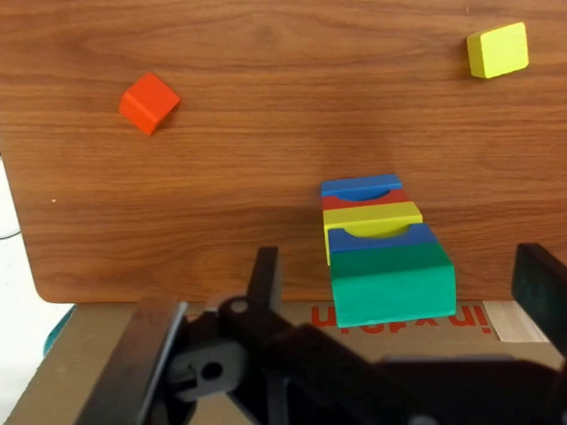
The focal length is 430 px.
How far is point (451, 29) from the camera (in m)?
0.309
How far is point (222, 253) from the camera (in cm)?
37.1
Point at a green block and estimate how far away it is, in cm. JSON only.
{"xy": [393, 295], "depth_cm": 21.6}
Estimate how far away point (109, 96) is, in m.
0.325
